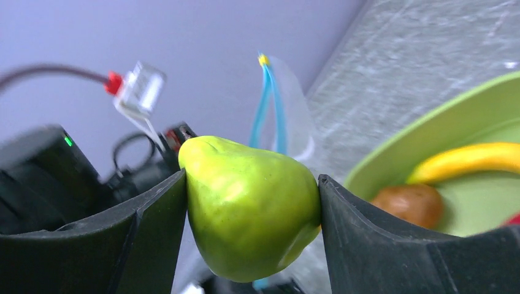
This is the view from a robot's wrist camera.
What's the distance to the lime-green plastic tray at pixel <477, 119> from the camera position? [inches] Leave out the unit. 12.6
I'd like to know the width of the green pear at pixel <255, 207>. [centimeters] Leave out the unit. 6.4
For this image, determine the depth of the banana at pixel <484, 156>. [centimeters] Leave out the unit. 30.2
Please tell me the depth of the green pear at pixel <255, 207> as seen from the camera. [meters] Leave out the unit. 0.113
